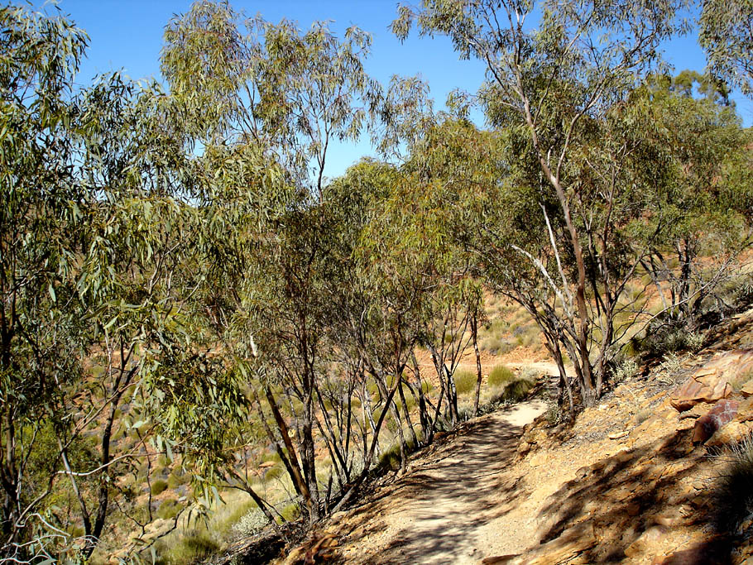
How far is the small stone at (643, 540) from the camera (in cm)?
347.3
